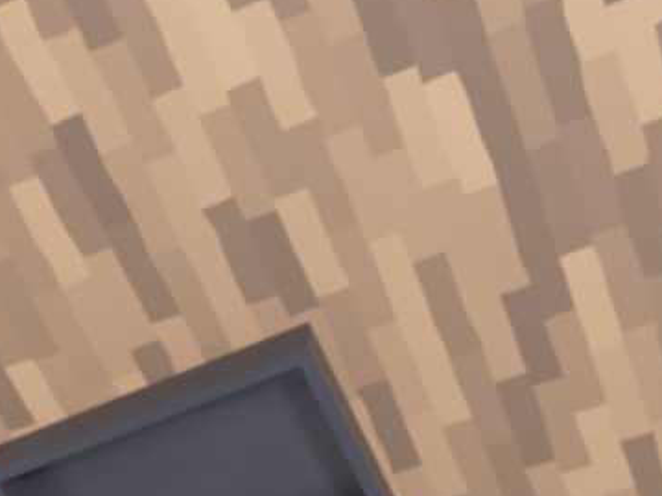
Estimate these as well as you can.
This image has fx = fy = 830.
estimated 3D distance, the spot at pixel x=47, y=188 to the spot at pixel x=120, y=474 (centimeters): 16.7
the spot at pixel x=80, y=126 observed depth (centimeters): 39.1
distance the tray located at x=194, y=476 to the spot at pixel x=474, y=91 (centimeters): 25.4
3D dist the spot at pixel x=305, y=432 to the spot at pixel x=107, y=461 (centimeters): 11.2
